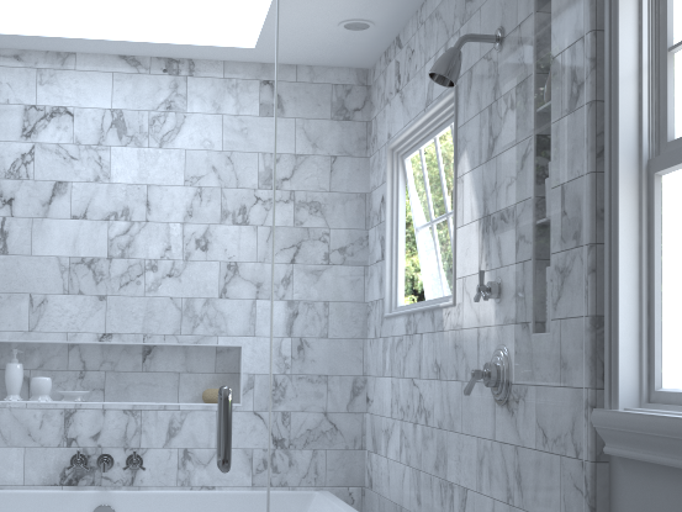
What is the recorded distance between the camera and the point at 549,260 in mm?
5790

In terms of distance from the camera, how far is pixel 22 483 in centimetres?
595

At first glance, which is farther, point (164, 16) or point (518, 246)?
point (164, 16)

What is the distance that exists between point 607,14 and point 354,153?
5053 mm

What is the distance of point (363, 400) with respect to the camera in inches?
265

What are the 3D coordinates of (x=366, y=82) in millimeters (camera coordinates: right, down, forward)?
(180, -1227, 7804)

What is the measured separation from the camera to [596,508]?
7.95 feet

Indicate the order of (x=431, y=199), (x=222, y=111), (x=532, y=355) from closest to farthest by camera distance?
1. (x=532, y=355)
2. (x=431, y=199)
3. (x=222, y=111)

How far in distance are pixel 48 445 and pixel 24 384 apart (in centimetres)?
45

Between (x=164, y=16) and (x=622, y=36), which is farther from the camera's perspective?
(x=164, y=16)

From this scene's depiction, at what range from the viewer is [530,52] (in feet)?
21.1

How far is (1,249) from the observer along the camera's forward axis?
6.57 m

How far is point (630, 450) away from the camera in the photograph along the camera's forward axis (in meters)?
2.27

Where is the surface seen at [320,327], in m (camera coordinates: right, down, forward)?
(-0.13, 0.45, 6.84)

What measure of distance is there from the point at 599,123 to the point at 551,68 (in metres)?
3.90

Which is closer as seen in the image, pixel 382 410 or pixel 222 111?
pixel 382 410

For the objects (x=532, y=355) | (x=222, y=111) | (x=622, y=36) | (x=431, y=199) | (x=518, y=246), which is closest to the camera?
(x=622, y=36)

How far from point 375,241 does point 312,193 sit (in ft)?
1.78

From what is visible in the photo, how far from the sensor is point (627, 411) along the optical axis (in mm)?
2282

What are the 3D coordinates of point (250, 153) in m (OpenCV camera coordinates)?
(-0.60, -0.68, 7.28)

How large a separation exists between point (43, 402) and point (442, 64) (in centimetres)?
300

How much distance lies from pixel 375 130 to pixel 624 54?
5.16 meters

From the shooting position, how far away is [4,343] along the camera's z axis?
6.39m
